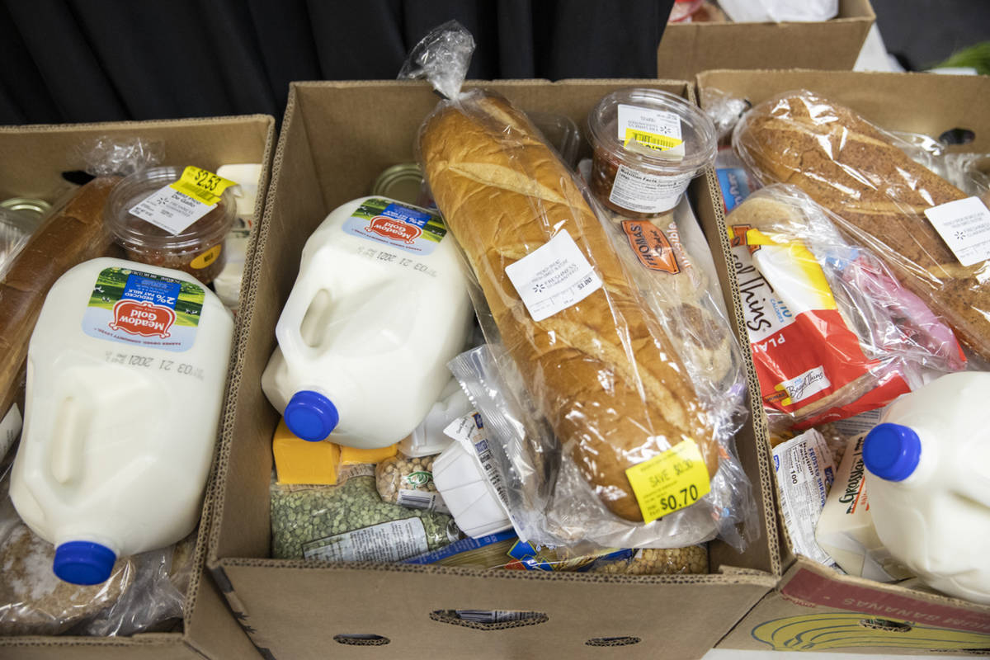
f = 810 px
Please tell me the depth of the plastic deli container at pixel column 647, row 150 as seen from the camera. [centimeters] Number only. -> 67.6
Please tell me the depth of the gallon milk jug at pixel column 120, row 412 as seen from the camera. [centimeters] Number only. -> 54.9
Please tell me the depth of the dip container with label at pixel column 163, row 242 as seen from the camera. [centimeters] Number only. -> 68.5
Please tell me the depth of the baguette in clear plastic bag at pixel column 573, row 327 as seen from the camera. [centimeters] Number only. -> 57.9
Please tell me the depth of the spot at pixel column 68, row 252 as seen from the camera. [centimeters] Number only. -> 67.4
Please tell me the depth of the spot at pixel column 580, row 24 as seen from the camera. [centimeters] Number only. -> 73.6
